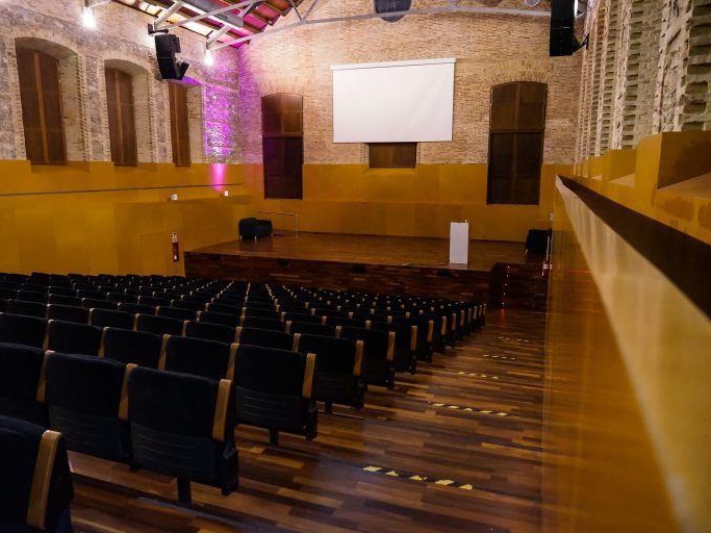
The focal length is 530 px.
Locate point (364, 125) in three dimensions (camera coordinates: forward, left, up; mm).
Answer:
(16314, -286, 4322)

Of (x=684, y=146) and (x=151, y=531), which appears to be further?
(x=151, y=531)

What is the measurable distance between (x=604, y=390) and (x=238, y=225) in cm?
1534

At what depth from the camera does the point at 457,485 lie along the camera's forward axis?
132 inches

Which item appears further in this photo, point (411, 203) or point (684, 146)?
point (411, 203)

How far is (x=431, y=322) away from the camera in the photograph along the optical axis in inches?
251

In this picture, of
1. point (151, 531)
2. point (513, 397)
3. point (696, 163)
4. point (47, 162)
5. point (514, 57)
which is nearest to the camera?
point (696, 163)

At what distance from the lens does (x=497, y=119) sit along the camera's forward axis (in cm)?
1542

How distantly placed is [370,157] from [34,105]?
9119mm

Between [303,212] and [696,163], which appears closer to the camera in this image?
[696,163]

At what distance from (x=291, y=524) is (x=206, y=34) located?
1604 cm

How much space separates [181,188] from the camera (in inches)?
609

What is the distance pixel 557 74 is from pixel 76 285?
1313 centimetres

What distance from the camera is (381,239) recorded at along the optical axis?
1587cm

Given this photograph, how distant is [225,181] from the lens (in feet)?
56.9

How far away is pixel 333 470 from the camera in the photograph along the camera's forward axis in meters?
3.45

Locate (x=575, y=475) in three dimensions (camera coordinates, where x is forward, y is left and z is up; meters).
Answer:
(0.89, -0.37, -0.35)

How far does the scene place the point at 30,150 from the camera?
37.3 feet

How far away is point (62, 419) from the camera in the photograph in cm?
317

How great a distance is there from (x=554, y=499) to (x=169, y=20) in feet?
51.7

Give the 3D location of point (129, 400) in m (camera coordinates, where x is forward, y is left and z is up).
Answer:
(2.99, 1.27, -0.75)

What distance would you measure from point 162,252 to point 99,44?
5.04 metres

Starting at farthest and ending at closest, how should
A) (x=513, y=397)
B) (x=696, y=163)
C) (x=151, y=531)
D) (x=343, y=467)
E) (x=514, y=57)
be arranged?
(x=514, y=57)
(x=513, y=397)
(x=343, y=467)
(x=151, y=531)
(x=696, y=163)
